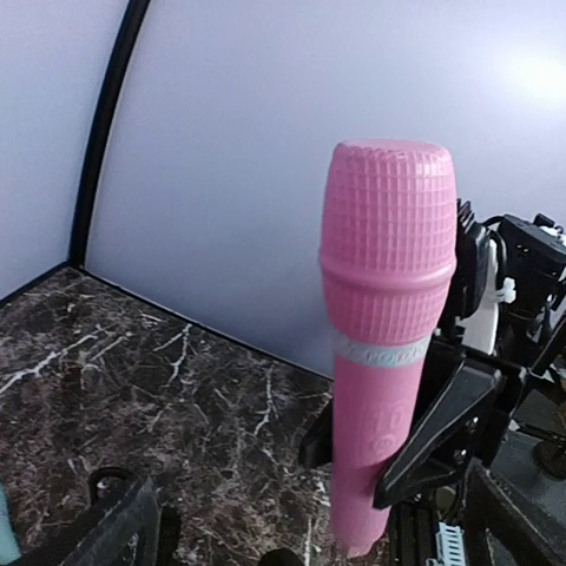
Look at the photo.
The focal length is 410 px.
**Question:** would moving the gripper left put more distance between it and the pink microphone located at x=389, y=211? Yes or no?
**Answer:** yes

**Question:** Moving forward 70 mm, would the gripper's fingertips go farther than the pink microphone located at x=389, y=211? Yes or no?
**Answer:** yes

